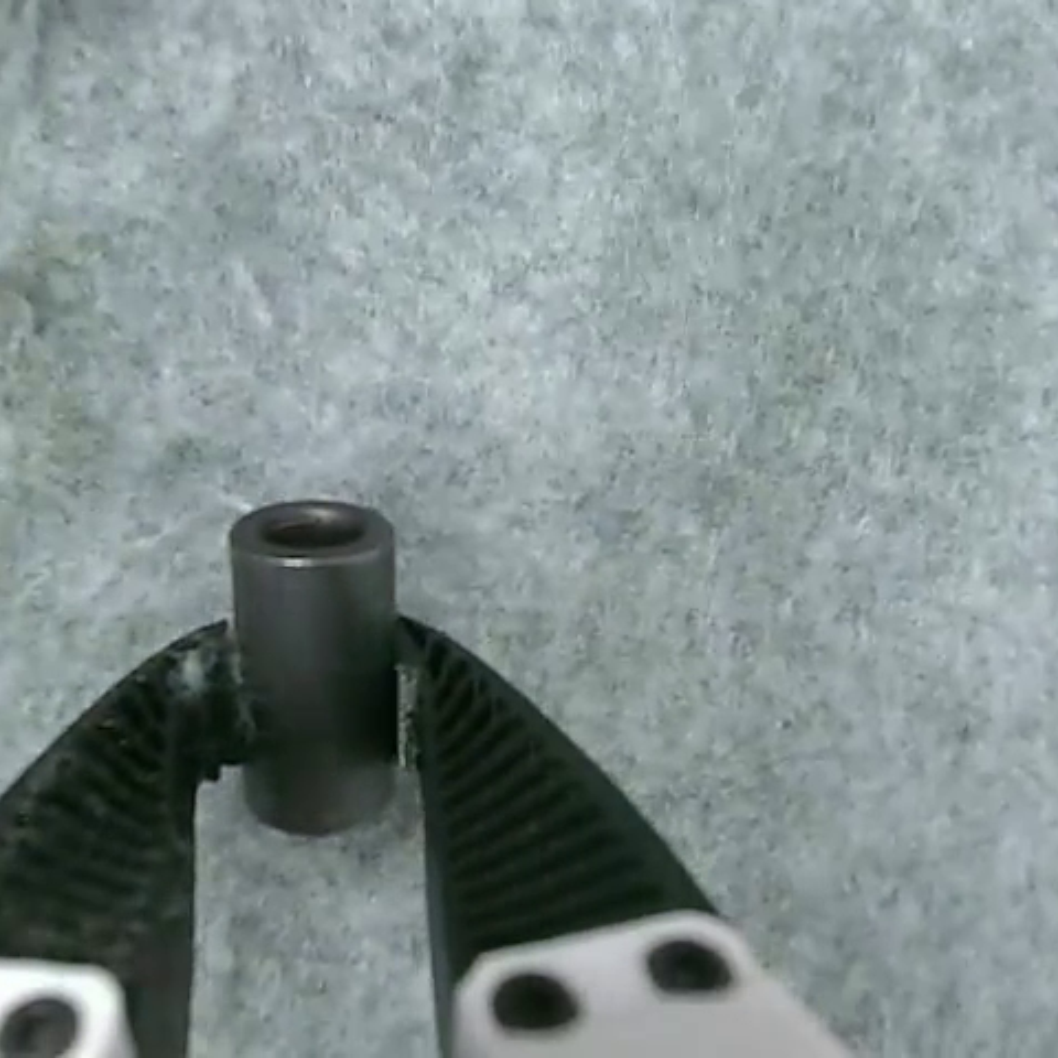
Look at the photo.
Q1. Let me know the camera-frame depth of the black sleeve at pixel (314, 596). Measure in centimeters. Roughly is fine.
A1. 11cm.

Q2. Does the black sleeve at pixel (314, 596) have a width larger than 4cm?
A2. No.

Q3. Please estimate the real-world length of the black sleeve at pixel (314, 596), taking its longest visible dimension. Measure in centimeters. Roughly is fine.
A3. 4cm.

